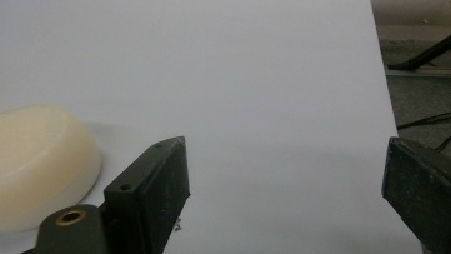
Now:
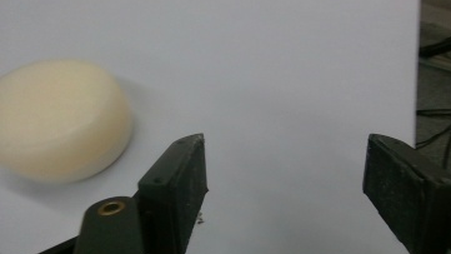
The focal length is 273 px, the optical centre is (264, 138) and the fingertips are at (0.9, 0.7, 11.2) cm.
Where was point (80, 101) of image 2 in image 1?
[36, 138]
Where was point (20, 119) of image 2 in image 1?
out of view
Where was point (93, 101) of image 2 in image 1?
[49, 136]
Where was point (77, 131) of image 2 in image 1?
[31, 165]
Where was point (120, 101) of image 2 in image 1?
[81, 135]
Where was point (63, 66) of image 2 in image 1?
[21, 112]
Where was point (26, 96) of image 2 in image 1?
out of view
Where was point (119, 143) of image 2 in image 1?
[83, 177]
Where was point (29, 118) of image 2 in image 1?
out of view
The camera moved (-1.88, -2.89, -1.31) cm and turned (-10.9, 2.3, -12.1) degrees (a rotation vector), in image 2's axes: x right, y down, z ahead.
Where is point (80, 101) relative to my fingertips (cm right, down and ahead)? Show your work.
In image 1: (36, 138)
Lens distortion: small
With the camera's turn undone = (36, 138) rotated by (10.9, -2.3, 12.1) degrees = (19, 32)
Disparity in y = 32 - 101 = -69 px
Pixels from centre = 32 - 138 = -106 px
Depth = (focal length · move down - pixels from centre · move ahead) / disparity = (273 · (-2.89) - (-106) · (-1.31)) / (-69) = (-788.97 - 138.86) / (-69) = -927.83 / (-69) = 13.4 cm
Right of the camera = (x - centre x) · depth / focal length = (80 - 264) · 13.4 / 273 = -9.0 cm
Down from the camera = (y - centre y) · depth / focal length = (101 - 138) · 13.4 / 273 = -1.8 cm
From the fingertips = (right, down, depth) - fingertips = (-9.0, -1.8, 13.4) - (0.9, 0.7, 11.2) = (-9.9, -2.5, 2.2) cm
Between the fingers? no
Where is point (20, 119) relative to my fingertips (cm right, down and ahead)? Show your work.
In image 1: out of view, so can't triangulate
Depth ≈ 12.3 cm
Right of the camera = (x - centre x) · depth / focal length = (20 - 264) · 12.3 / 273 = -11.0 cm
Down from the camera = (y - centre y) · depth / focal length = (119 - 138) · 12.3 / 273 = -0.9 cm
From the fingertips = (right, down, depth) - fingertips = (-11.0, -0.9, 12.3) - (0.9, 0.7, 11.2) = (-11.9, -1.6, 1.1) cm
Between the fingers? no
